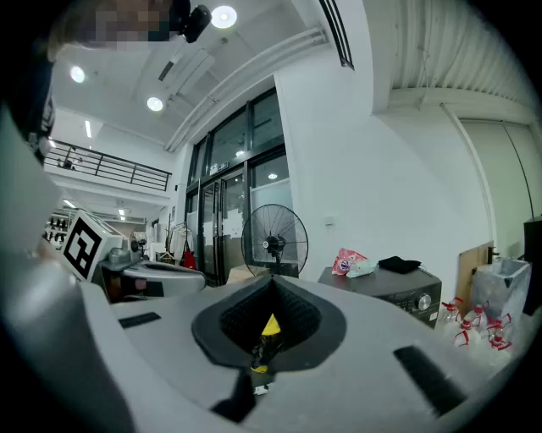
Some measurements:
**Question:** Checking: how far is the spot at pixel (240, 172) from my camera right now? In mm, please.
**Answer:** 2490

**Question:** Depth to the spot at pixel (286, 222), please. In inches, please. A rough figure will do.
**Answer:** 55

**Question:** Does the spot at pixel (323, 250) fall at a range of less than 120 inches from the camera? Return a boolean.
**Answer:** true

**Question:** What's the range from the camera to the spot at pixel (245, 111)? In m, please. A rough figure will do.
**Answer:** 3.00

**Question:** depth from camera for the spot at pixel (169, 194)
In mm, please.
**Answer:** 3983

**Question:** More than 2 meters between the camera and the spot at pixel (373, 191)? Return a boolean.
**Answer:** false

